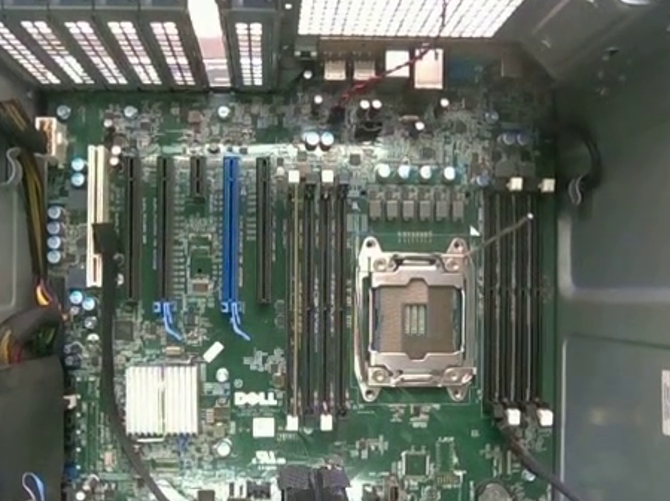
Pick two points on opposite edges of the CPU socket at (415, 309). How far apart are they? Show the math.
True size ≈ 8.5 cm
Endpoints: (415, 251), (415, 387)
Size in the image = 387 - 251 = 136 px
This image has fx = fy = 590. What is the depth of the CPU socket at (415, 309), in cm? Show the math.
Depth = focal length · true size / size in the image = 590 · 8.5 / 136 = 36.9 cm
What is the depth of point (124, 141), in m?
0.366
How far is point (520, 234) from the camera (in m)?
0.369
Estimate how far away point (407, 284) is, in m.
0.367
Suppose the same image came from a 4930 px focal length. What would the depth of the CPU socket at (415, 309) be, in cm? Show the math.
Depth = focal length · true size / size in the image = 4930 · 8.5 / 136 = 308.1 cm
